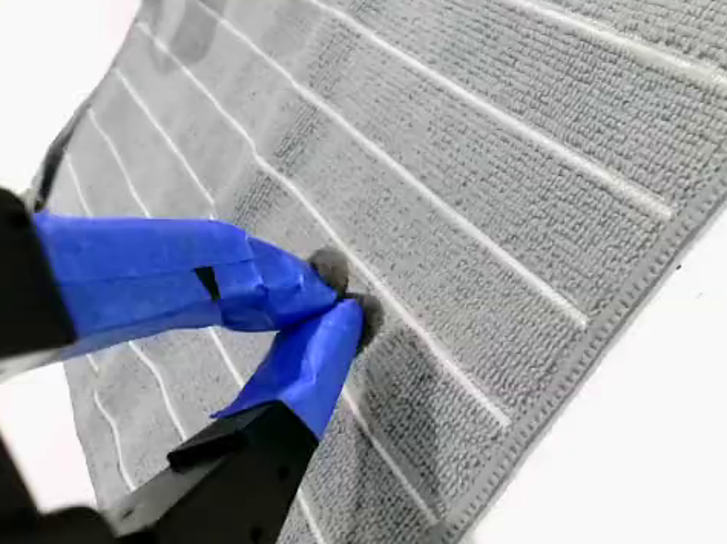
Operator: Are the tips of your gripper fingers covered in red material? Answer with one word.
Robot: No
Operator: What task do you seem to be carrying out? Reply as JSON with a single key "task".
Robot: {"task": "grasping or manipulating a grey striped cloth"}
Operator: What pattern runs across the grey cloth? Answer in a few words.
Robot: Thin white parallel stripes
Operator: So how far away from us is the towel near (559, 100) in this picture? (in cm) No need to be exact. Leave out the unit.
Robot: 14
